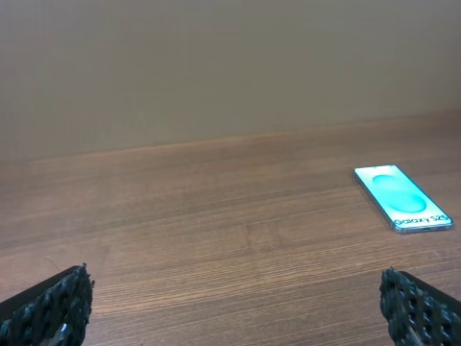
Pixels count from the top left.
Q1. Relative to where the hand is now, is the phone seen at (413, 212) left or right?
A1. Right.

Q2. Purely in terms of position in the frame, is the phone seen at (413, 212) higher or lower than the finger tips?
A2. Higher.

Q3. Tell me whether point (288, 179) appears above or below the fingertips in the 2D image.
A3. Above.

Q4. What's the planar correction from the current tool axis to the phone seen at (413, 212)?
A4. 21.0 cm right / 13.8 cm down.

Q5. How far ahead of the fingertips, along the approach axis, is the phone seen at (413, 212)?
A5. ~25.1 cm.

